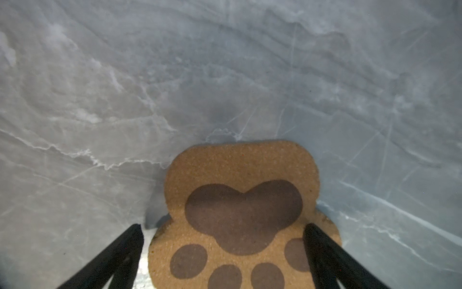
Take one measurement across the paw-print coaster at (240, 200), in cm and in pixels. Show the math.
Physical span ≈ 9.1 cm
Opposite edges: (170, 214), (324, 214)
Apparent span = 324 - 170 = 154 px
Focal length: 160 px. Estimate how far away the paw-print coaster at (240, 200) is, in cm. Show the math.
Distance = focal length · physical span / apparent span = 160 · 9.1 / 154 = 9.5 cm
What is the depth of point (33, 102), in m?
0.094
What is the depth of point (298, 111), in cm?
9.7
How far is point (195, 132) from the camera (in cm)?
9.7
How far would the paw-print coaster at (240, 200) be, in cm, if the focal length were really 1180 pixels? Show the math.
Distance = focal length · physical span / apparent span = 1180 · 9.1 / 154 = 69.7 cm
